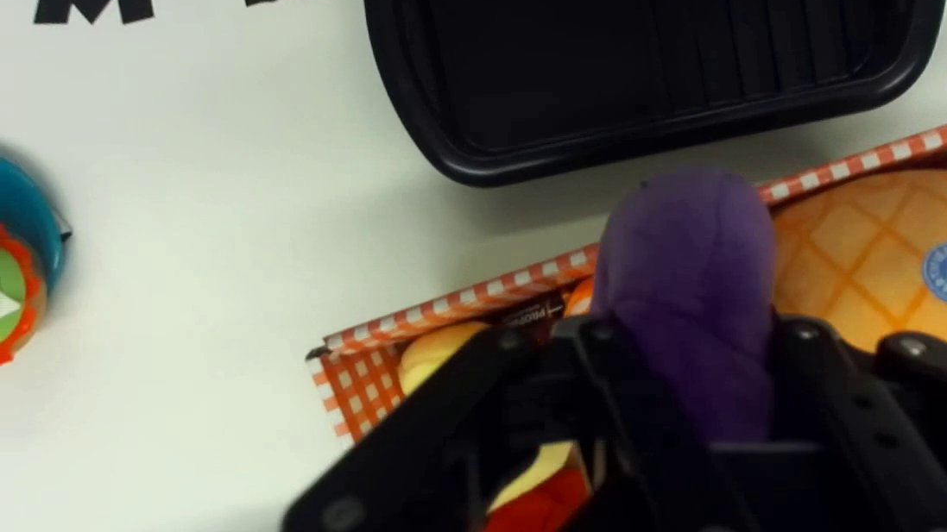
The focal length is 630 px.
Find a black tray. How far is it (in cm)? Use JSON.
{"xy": [603, 15], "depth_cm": 30.9}
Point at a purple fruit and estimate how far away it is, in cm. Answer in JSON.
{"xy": [690, 272], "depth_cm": 13.6}
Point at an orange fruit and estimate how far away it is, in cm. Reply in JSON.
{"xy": [906, 264], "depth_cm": 19.2}
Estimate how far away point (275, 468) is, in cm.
35.3
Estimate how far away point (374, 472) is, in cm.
8.9
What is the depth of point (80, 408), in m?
0.357
